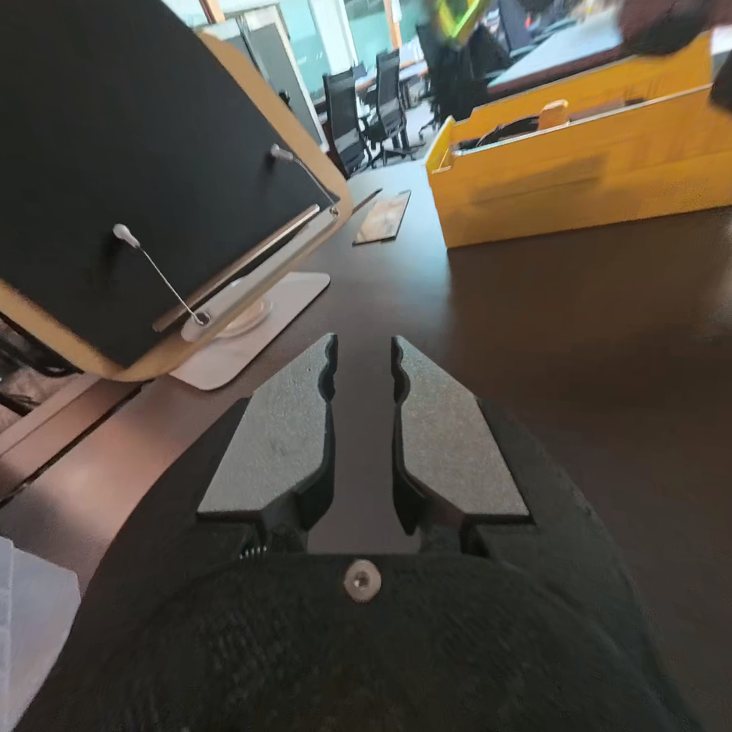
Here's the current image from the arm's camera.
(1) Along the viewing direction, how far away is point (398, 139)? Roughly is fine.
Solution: 164 inches.
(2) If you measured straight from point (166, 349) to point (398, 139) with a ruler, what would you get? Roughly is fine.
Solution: 197 inches.
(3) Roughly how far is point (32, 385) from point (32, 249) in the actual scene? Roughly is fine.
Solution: 129 inches.
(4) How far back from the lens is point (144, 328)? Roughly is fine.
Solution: 9 inches.
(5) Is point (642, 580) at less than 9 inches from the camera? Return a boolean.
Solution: True
